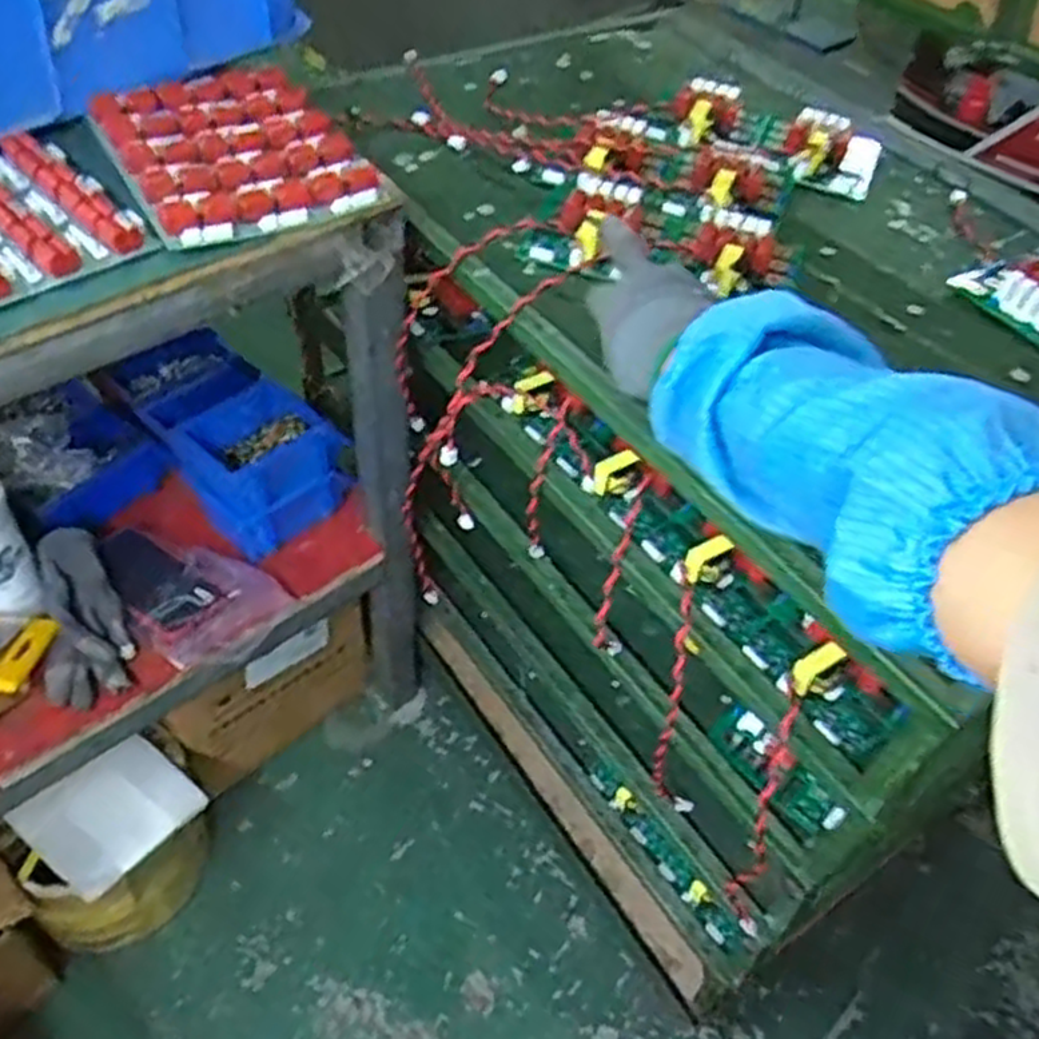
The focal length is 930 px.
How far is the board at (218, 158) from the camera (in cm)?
71.3
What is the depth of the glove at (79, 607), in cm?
88.0
